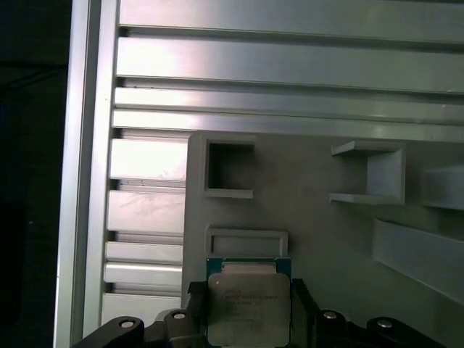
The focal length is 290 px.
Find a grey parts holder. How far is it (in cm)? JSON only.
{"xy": [386, 157], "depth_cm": 18.9}
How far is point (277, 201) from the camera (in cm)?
21.4
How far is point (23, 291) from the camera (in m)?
1.058
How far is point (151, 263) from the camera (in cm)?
22.2
